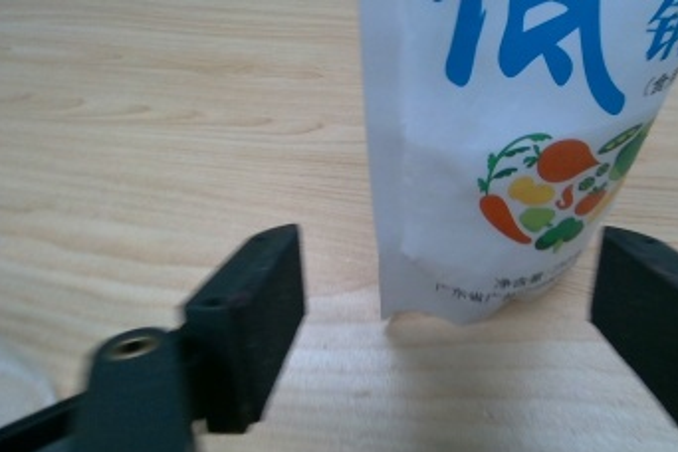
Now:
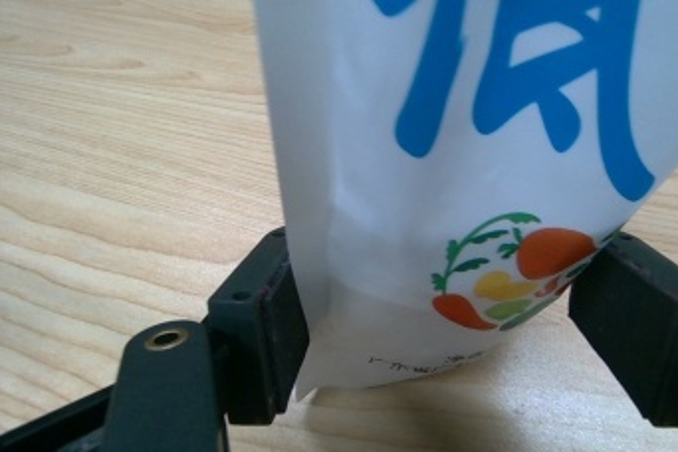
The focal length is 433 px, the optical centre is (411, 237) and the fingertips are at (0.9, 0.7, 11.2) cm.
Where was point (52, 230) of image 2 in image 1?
[92, 257]
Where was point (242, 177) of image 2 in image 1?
[253, 196]
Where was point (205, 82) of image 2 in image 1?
[208, 118]
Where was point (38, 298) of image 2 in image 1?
[89, 313]
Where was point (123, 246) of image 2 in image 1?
[157, 264]
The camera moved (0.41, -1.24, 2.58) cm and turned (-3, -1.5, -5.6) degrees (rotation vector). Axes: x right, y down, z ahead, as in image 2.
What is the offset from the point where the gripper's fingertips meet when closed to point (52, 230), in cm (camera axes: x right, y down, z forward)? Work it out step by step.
Same point in image 1: (92, 257)
Lens distortion: small
Corrected for the turn = (92, 257) rotated by (3, 1.5, 5.6) degrees = (110, 204)
Disparity in x = 110 - 52 = 58 px
Pixels from centre = 110 - 411 = -301 px
Depth = (focal length · move right - pixels from centre · move ahead) / disparity = (433 · 0.41 - (-301) · 2.58) / 58 = (177.53 - (-776.58)) / 58 = 954.11 / 58 = 16.5 cm
Right of the camera ≈ -13.9 cm
Down from the camera ≈ -0.3 cm
From the fingertips = (right, down, depth) - fingertips = (-13.9, -0.3, 16.5) - (0.9, 0.7, 11.2) = (-14.8, -1.0, 5.3) cm
Between the fingers? no
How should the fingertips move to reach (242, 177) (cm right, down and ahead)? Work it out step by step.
Same point in image 1: (253, 196)
Lens distortion: small
Corrected for the turn = (253, 196) rotated by (3, 1.5, 5.6) degrees = (270, 159)
Disparity in x = 270 - 242 = 28 px
Pixels from centre = 270 - 411 = -141 px
Depth = (focal length · move right - pixels from centre · move ahead) / disparity = (433 · 0.41 - (-141) · 2.58) / 28 = (177.53 - (-363.78)) / 28 = 541.31 / 28 = 19.3 cm
Right of the camera = (x - centre x) · depth / focal length = (242 - 411) · 19.3 / 433 = -7.5 cm
Down from the camera = (y - centre y) · depth / focal length = (177 - 237) · 19.3 / 433 = -2.7 cm
From the fingertips = (right, down, depth) - fingertips = (-7.5, -2.7, 19.3) - (0.9, 0.7, 11.2) = (-8.4, -3.4, 8.1) cm
Between the fingers? no
